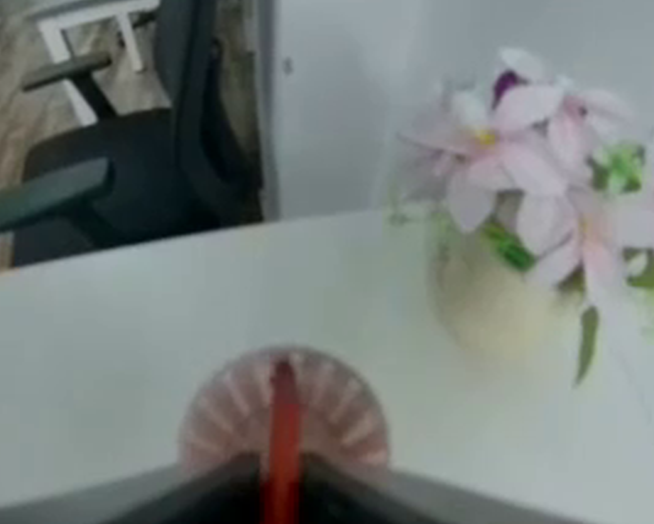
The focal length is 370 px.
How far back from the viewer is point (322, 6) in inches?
17.59

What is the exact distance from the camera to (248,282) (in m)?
0.286

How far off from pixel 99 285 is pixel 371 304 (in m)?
0.226

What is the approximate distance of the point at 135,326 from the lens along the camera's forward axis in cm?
25.7

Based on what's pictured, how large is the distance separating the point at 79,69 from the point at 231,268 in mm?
850

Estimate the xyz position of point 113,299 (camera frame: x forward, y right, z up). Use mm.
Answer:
(268, -173, -30)

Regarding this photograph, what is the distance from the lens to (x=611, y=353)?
0.272m

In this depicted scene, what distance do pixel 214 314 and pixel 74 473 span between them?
15.5cm

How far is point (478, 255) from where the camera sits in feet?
0.740

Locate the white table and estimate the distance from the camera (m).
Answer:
[77, 370], 0.233 m

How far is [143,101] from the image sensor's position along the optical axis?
1697mm

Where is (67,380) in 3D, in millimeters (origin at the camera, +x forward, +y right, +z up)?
(228, -194, -89)

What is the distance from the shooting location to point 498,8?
13.17 inches

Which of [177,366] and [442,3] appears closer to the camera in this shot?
[177,366]

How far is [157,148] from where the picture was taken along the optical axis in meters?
0.804

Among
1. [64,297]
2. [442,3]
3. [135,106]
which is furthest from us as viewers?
[135,106]

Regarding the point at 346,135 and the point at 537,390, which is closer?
the point at 537,390

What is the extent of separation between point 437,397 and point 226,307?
168 millimetres
